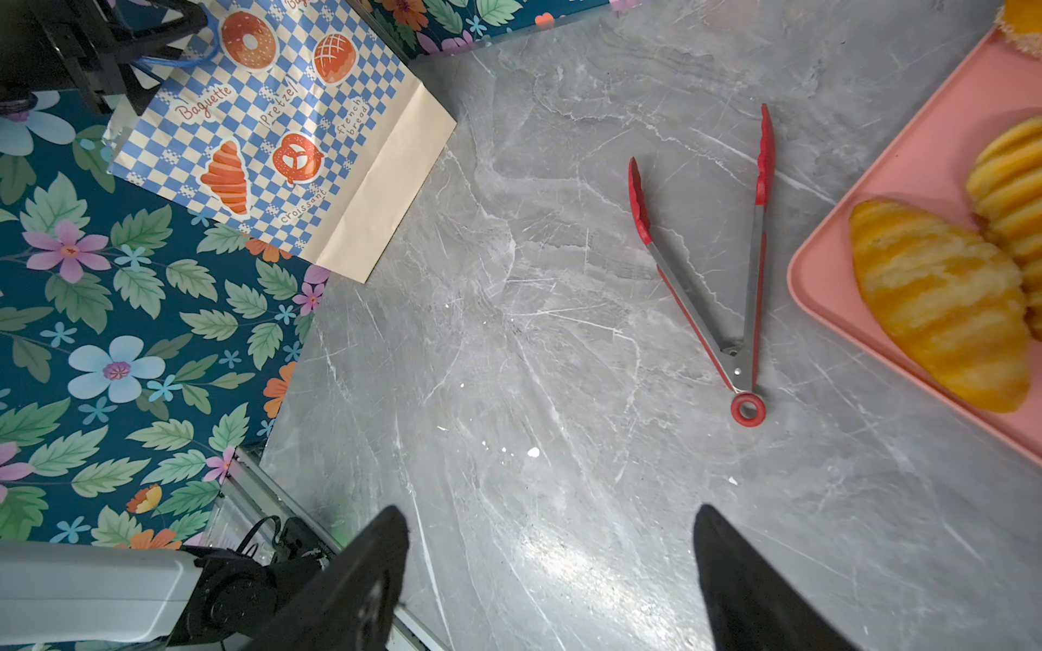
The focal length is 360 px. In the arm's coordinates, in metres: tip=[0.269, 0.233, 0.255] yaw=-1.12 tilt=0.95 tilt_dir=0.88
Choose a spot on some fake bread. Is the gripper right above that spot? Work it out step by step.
Fake bread: at (936, 305)
Spot straight below the gripper: (696, 481)
Offset right in the picture ≈ 0.156 m
Offset up in the picture ≈ 0.092 m
Picture right, in the arm's axes = (cos(yaw), sin(yaw)) = (cos(-1.12), sin(-1.12)) = (0.436, -0.900)
Picture up, in the arm's axes = (-sin(yaw), cos(yaw)) = (0.900, 0.436)
Move = offset right · picture right + offset up · picture up = 0.156 · (0.436, -0.900) + 0.092 · (0.900, 0.436) = (0.151, -0.100) m
Goal = tip + move = (0.269, 0.233) + (0.151, -0.100) = (0.420, 0.133) m
Length of the move = √(0.151² + (-0.100)²) = 0.181 m
Lined up (within 0.02 m)? 0.181 ≥ 0.02, so no
